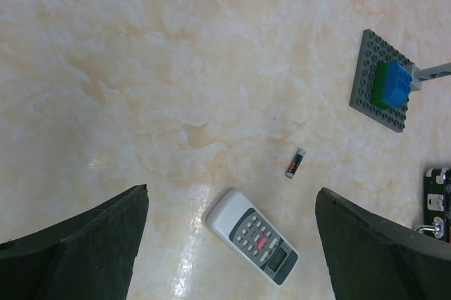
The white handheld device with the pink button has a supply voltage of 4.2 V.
Relative to the gripper, is the battery at pixel <295, 162> on the left?
no

How far past the fingertips, in the pointing direction, is the blue block at pixel <397, 83>, in cm? Round it. Write numbers in words.
twenty-seven centimetres

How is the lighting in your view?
The scene is fairly evenly lit, with a few soft reflections on the surface.

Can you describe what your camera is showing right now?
My two dark gripper fingers are over a cream, marble-patterned surface holding a white remote-like device with a pink button, a small battery, a grey studded plate with blue and green blocks, and part of a black object with metal fittings at the right edge.

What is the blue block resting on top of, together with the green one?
A grey studded plate.

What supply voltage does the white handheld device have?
Its supply voltage is 4.2 V.

Distance from the jaw tips to the battery at pixel <295, 162> along the approach axis, in cm? Round it. Write numbers in words.
sixteen centimetres

How far across, left or right, is the grey plate at pixel <369, 71> from the jaws, in cm? Round it. Write numbers in words.
right twenty-two centimetres

